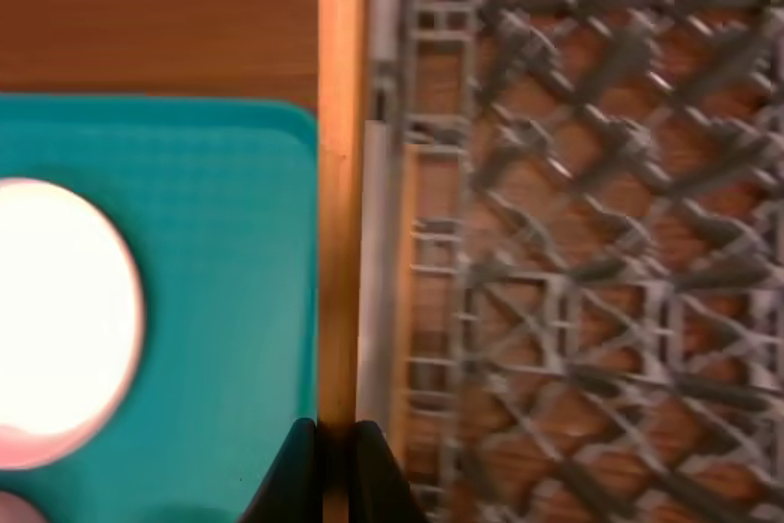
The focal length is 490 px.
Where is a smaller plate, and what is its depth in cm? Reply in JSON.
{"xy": [15, 307], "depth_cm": 32.8}
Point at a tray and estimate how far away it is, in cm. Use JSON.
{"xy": [192, 167], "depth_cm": 31.9}
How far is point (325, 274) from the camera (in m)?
0.08
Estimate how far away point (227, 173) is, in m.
0.32
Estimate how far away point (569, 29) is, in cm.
27.4
